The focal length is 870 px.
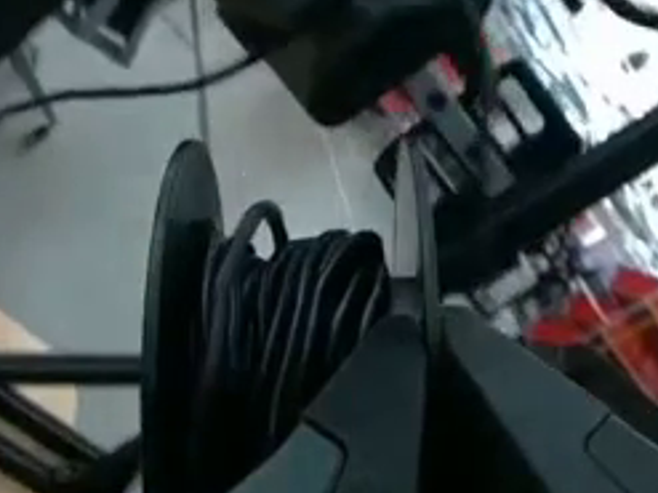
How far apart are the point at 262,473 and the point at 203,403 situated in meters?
0.056

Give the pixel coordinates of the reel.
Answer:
(416, 251)

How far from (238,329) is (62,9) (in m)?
0.516

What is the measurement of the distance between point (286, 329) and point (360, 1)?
111 mm

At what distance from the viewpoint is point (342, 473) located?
6.5 cm

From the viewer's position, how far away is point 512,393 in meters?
0.079

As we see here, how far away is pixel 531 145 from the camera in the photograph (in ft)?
0.908

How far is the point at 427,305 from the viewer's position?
0.102 m

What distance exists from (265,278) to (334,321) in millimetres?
13

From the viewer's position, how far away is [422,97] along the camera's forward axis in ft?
0.830

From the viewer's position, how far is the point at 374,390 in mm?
80

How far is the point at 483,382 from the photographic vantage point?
82mm

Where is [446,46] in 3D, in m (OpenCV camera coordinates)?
(0.031, -0.053, 0.225)

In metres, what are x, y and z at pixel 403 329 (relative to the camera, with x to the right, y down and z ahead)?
(0.008, 0.009, 0.096)

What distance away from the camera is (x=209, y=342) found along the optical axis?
12.1 cm
